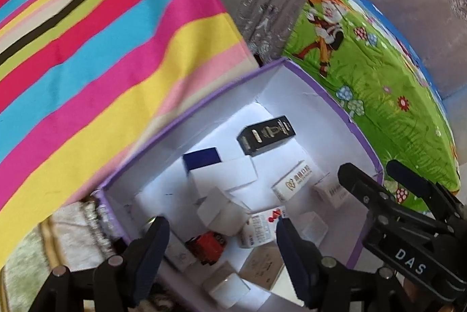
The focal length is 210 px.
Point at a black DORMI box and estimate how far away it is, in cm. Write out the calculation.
Position in the image: (262, 137)
Endpoints: (260, 122), (271, 148)
Span in the image = sqrt((271 - 260)**2 + (148 - 122)**2) = 28 px
True span ~ 4.2 cm
Depth = focal length * true span / span in the image = 210 * 4.2 / 28 = 31.5 cm
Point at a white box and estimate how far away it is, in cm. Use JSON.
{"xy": [224, 215], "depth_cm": 21.9}
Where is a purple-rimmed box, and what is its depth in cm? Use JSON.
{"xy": [149, 186], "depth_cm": 26.3}
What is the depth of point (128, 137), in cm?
16.6
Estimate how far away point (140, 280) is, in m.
0.072
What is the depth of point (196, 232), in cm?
26.1
